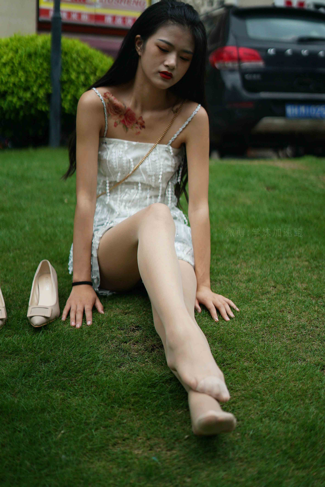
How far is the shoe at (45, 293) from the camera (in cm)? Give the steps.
Edges: (46, 259), (36, 326)
Actual size across the line of sight: about 18.1 cm
Apparent size = sqrt((46 - 36)^2 + (326 - 259)^2) = 68 px
Focal length: about 680 px
Distance from the camera = focal length * actual size / apparent size = 680 * 18.1 / 68 = 181.0 cm
